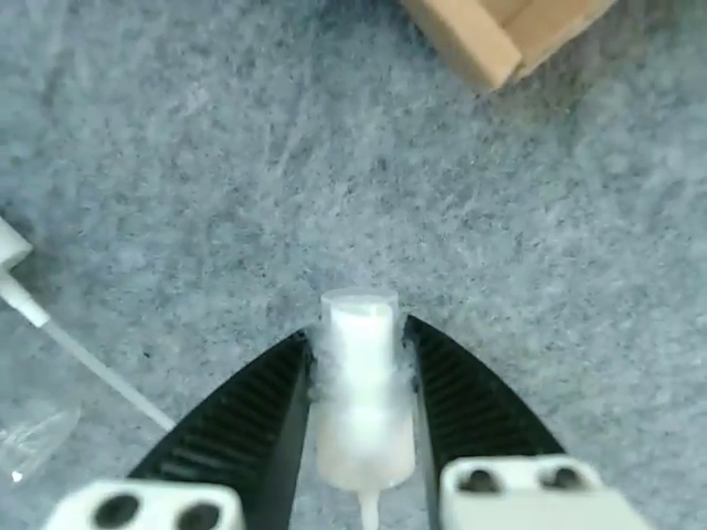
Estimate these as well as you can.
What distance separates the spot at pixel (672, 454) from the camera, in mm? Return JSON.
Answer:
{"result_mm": 162}
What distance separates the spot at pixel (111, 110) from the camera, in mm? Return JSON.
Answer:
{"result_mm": 122}
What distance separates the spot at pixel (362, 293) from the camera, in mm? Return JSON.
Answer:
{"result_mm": 134}
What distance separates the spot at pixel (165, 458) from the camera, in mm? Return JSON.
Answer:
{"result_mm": 84}
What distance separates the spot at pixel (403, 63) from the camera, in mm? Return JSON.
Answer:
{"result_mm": 116}
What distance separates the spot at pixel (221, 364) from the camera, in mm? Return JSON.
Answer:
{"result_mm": 152}
